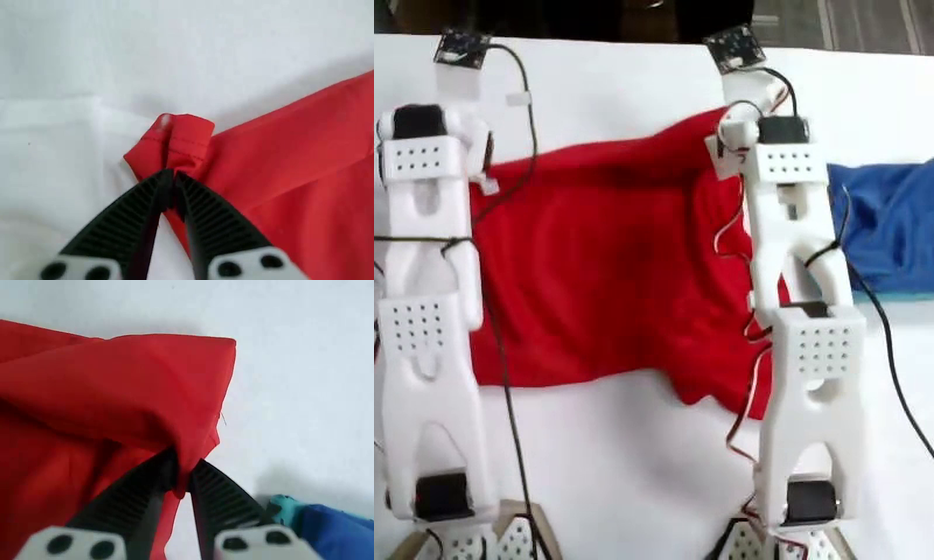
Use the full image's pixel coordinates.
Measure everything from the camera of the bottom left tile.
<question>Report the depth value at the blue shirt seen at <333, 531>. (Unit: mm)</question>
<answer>144</answer>
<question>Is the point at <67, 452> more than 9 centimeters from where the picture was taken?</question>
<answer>Yes</answer>
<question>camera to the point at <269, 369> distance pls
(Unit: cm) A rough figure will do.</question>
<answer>19</answer>
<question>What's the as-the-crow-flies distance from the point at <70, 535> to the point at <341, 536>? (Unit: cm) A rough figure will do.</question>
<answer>14</answer>
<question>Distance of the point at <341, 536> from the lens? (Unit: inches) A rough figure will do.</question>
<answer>6</answer>
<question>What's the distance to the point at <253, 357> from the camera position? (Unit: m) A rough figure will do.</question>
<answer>0.19</answer>
